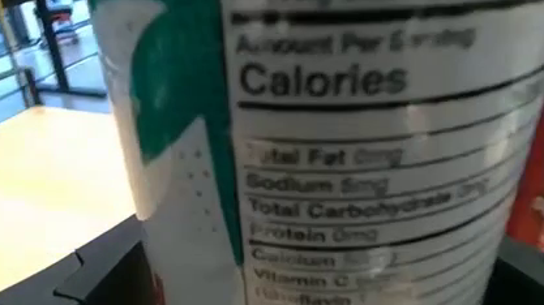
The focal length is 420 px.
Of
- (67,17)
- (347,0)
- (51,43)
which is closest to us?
(347,0)

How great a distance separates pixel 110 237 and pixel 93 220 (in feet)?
0.459

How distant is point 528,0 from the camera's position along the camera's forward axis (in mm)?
43

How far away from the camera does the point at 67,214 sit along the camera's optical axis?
0.694ft

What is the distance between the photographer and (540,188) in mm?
114

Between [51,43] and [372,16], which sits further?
[51,43]

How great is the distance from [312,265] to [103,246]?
4.2 centimetres

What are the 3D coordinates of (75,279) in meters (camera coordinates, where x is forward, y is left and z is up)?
(0.064, 0.030, -0.019)

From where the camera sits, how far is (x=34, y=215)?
211mm

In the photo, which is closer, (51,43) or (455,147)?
(455,147)

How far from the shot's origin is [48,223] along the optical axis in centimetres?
20.6

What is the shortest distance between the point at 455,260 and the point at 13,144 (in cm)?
30.0

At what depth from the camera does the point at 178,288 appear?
2.52 inches

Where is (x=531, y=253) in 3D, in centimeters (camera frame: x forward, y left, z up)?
(7.7, -4.7, -1.8)

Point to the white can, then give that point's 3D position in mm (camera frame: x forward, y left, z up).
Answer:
(320, 130), at (46, -5, 2)

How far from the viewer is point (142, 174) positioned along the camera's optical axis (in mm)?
58

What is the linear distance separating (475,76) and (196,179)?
34 millimetres

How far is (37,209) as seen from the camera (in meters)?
0.217
